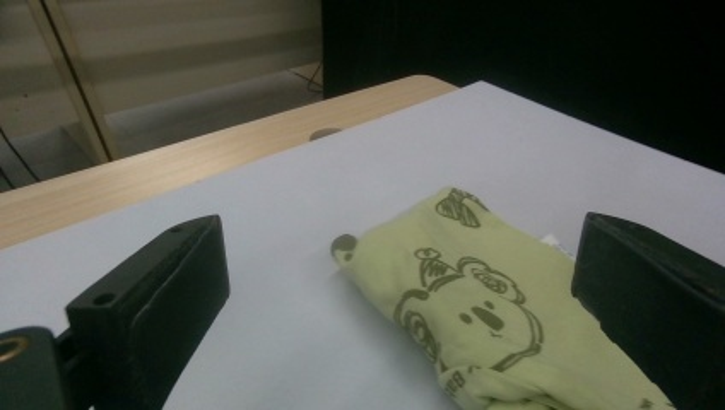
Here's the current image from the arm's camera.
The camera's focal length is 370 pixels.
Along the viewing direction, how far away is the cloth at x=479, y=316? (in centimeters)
It's roughly 17.4 cm from the lens.
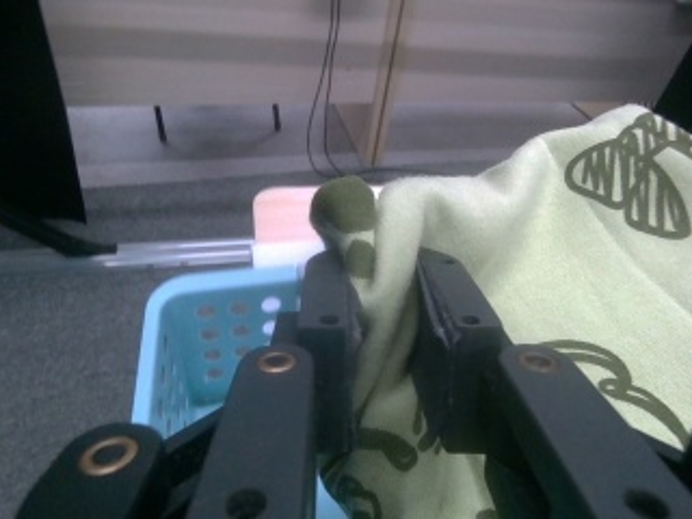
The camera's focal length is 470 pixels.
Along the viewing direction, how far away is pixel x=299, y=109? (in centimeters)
It's roughly 179.6 cm from the lens.
